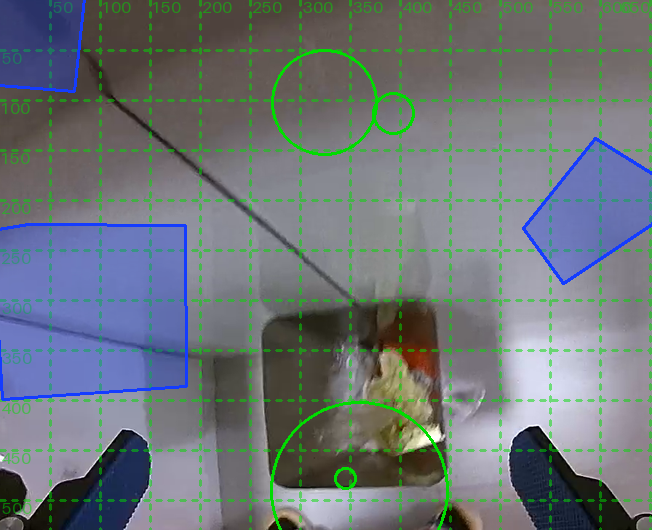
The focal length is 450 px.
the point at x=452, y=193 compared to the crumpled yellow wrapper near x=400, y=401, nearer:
point at x=452, y=193
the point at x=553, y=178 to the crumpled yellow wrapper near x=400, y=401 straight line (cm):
30.0
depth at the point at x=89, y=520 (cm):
7.1
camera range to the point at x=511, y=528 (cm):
63.7
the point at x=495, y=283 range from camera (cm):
42.0
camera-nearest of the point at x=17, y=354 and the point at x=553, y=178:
point at x=553, y=178
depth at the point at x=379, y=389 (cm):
45.8
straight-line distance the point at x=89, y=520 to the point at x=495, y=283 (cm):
41.2
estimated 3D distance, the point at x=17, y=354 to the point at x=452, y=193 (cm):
49.1
